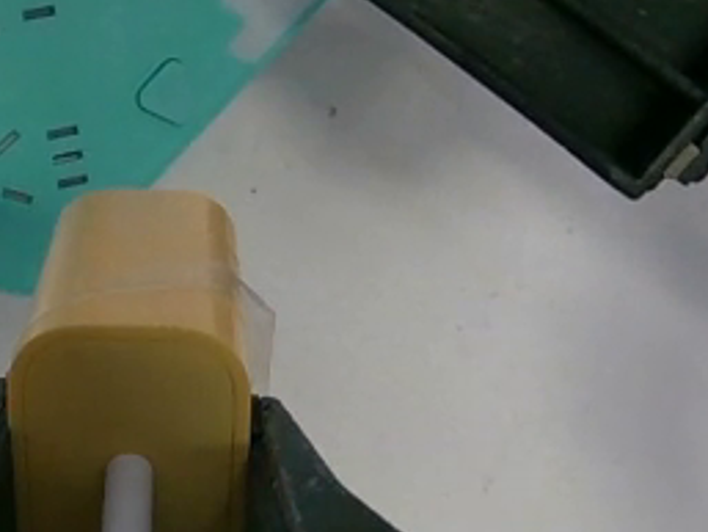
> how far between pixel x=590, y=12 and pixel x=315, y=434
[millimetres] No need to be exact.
186
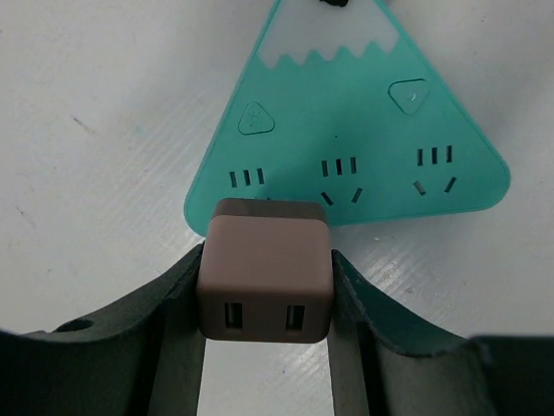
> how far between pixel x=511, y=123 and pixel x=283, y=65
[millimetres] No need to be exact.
124
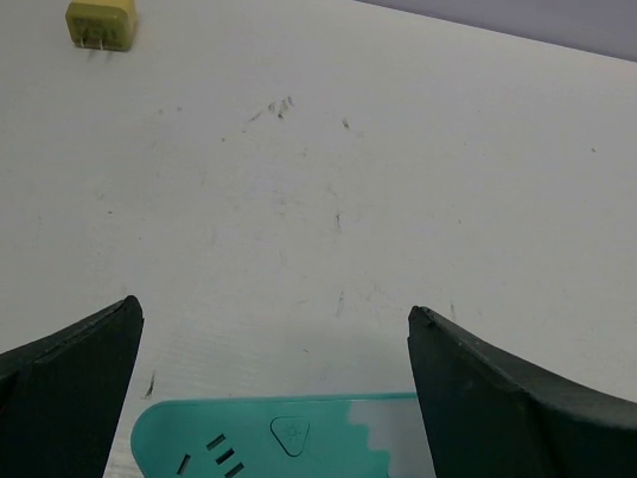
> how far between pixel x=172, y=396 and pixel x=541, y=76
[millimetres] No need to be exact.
406
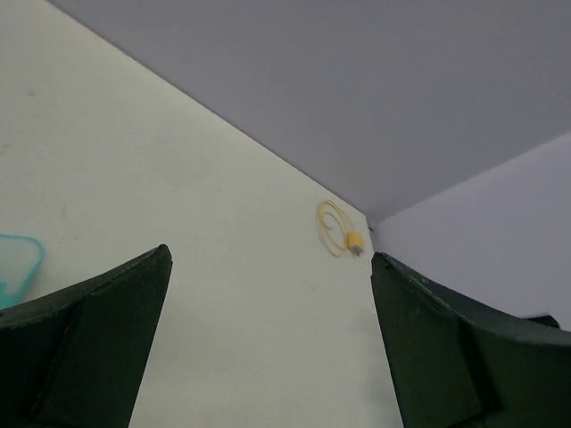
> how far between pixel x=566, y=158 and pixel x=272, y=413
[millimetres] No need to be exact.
817
